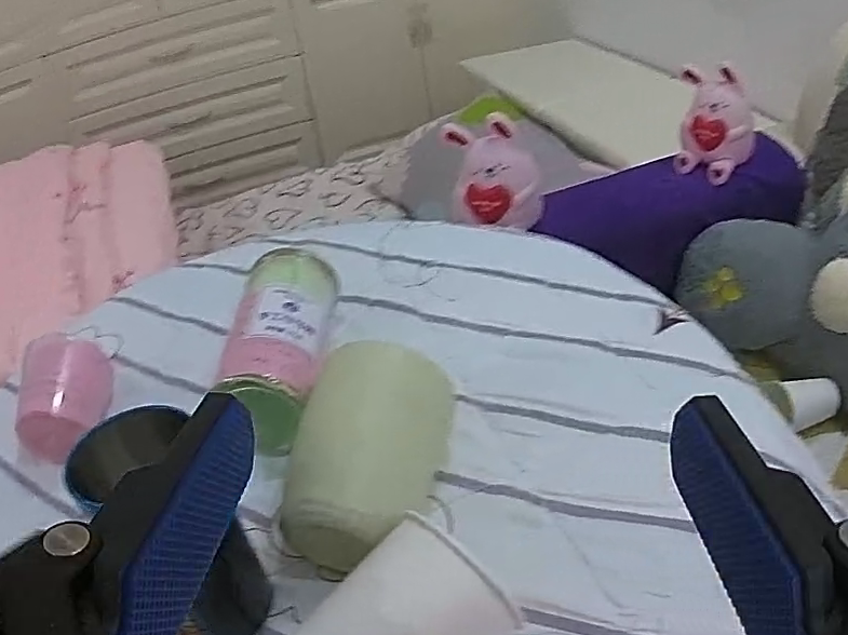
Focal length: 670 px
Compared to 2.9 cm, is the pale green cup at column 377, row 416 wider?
yep

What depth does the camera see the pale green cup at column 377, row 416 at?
31.5 cm

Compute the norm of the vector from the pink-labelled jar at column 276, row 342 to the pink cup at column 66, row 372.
15.3 cm

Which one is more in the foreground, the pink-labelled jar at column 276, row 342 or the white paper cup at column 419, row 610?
the white paper cup

